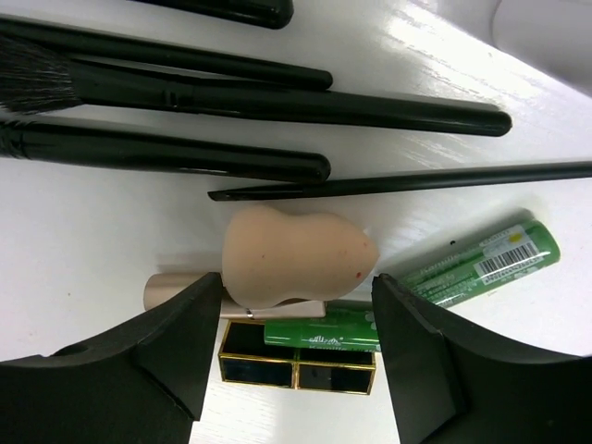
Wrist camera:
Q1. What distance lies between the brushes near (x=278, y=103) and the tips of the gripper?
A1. It measures 69 mm.

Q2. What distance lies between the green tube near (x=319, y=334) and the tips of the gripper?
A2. It measures 33 mm.

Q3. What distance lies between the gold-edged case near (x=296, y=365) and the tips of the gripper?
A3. It measures 49 mm.

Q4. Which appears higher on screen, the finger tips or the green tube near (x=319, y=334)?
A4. The finger tips are higher in the frame.

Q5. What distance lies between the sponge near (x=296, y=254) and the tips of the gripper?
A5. It measures 26 mm.

